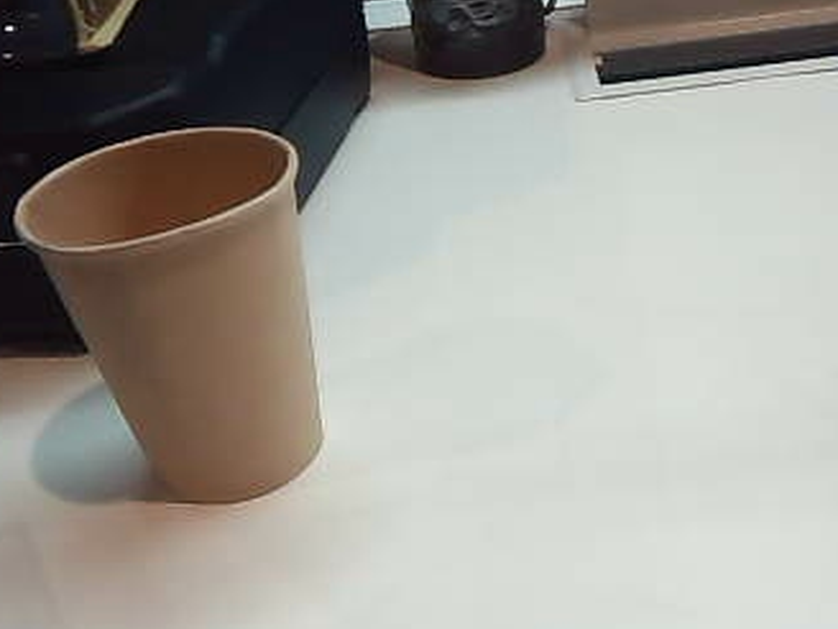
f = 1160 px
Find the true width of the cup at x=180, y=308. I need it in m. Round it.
0.06 meters

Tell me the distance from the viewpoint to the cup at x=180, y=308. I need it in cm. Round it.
Looks like 30 centimeters.

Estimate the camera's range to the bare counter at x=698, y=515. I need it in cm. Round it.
Maybe 32 centimeters.

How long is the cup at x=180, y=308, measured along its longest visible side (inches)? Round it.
Roughly 4 inches at its longest.

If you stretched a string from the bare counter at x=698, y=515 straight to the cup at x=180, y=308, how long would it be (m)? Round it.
Roughly 0.15 meters.

